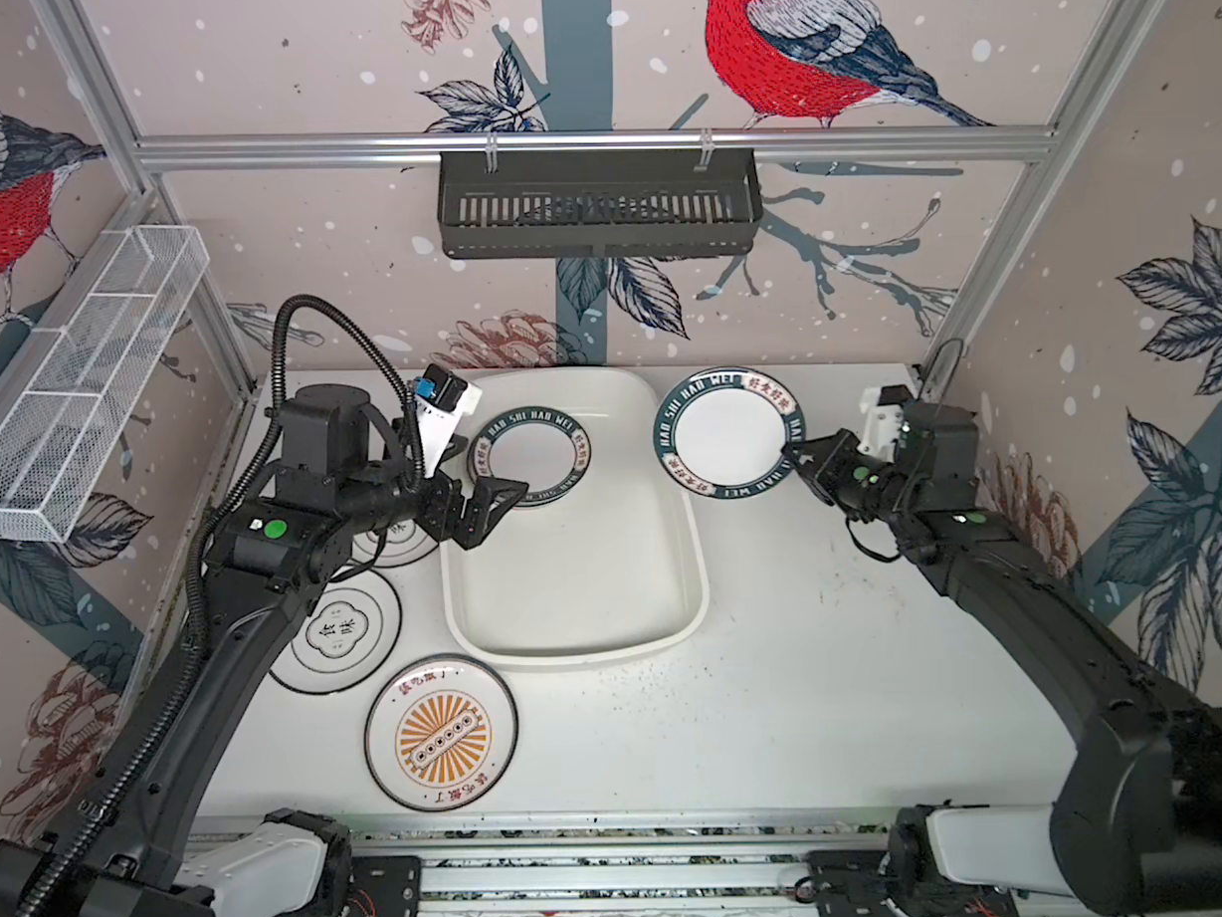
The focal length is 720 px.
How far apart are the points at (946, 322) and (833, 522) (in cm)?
43.2
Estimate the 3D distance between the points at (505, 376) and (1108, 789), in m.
0.852
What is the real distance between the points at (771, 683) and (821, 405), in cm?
50.6
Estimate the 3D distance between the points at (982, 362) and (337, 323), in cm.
104.8
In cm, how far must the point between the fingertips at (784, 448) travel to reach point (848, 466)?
11.1
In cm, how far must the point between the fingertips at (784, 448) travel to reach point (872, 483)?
14.4
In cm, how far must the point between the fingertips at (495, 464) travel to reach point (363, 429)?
18.4
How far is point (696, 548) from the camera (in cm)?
91.4
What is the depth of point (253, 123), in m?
0.931
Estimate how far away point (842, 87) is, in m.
0.915
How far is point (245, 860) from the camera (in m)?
0.547
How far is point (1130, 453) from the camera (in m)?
0.827
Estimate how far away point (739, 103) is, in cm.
93.9
